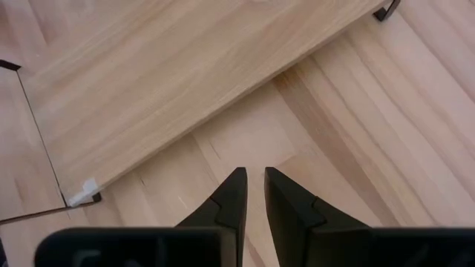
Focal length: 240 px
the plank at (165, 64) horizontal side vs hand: left
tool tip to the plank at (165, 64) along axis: 17.5 cm
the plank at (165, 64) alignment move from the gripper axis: left 8.8 cm; up 3.7 cm
